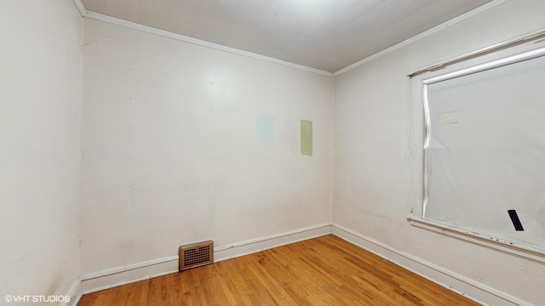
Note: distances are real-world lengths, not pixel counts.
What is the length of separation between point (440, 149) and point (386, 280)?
1404mm

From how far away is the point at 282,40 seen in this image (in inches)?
91.5

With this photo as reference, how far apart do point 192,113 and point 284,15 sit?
1341 millimetres

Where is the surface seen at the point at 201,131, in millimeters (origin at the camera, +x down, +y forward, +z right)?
(-244, 2355, -801)

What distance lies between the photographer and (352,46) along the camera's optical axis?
2461 millimetres

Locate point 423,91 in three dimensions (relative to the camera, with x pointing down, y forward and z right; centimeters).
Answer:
(-65, 219, 158)

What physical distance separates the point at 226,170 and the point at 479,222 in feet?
8.09

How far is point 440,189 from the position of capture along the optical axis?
6.79 feet

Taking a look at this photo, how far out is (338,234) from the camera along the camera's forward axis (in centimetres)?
318

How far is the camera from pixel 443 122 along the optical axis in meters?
2.04

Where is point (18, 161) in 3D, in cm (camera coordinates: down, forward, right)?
(4, 105, -128)

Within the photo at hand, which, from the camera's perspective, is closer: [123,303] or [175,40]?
[123,303]

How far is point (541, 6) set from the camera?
4.92 feet

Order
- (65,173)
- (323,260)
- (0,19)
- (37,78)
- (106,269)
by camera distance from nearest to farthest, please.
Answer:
(0,19), (37,78), (65,173), (106,269), (323,260)

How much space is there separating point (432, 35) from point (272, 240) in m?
2.92

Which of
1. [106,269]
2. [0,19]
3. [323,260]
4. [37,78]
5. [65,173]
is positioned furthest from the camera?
[323,260]

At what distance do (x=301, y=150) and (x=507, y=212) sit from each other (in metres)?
2.07

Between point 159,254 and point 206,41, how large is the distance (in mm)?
2348

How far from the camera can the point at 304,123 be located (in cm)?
306

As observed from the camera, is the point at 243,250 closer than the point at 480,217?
No

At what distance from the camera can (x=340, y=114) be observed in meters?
3.20

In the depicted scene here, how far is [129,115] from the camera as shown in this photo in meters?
2.03
